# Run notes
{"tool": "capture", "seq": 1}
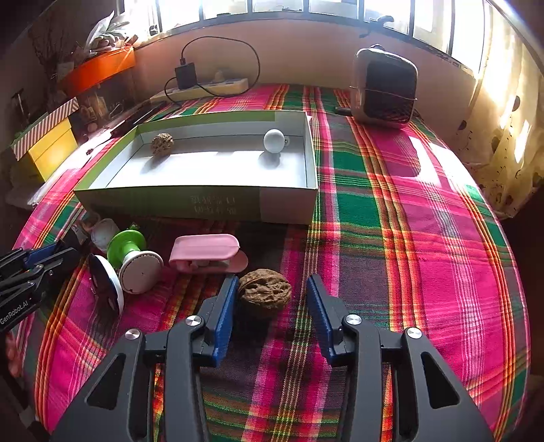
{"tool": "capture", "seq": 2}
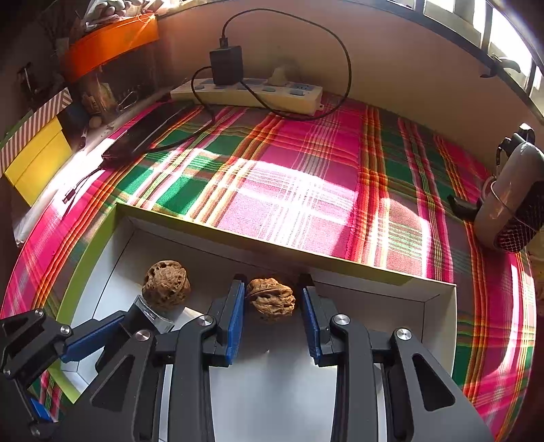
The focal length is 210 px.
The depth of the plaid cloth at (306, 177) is 184 mm.
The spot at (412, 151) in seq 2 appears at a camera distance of 226 mm.
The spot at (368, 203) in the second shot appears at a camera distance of 169 mm.
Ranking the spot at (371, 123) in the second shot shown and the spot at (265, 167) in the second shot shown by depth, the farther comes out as the spot at (371, 123) in the second shot shown.
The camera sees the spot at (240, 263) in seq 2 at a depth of 135 mm.
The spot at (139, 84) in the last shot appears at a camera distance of 320 mm.
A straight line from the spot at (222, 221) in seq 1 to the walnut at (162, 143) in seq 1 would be 143 mm long.
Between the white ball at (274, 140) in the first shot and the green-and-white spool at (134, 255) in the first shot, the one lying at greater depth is the white ball.
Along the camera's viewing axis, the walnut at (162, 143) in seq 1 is 214 mm out.
